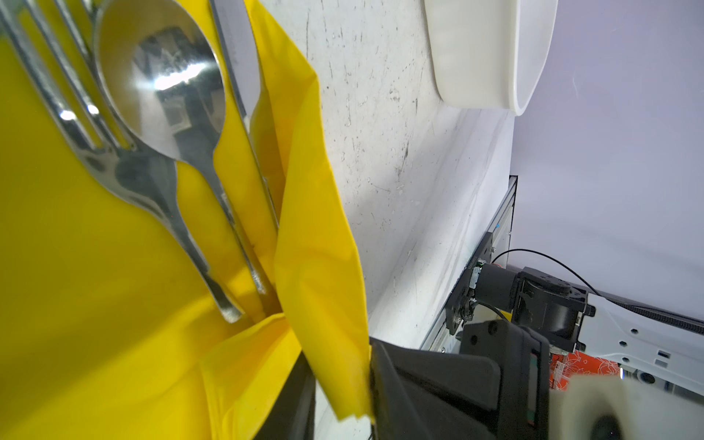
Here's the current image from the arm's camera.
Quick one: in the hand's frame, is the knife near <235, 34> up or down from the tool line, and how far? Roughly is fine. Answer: 10 centimetres up
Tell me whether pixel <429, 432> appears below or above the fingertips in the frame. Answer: below
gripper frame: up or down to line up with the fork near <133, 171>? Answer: up
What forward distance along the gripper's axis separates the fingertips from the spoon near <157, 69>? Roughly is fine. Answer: 3 centimetres
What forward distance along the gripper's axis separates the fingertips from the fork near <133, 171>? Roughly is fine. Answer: 2 centimetres
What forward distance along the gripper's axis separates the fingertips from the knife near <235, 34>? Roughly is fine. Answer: 6 centimetres
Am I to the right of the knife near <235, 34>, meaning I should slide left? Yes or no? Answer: yes
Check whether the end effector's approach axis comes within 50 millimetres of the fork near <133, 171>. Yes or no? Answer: no
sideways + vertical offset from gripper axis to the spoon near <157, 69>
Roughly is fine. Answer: 6 centimetres left and 9 centimetres up
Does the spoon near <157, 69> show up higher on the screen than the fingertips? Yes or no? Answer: yes
